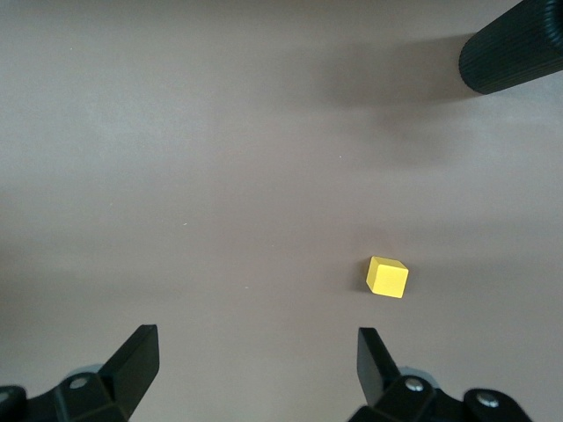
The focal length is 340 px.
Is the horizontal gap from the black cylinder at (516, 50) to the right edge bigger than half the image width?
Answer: no
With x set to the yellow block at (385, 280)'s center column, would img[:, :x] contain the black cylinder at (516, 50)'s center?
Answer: no
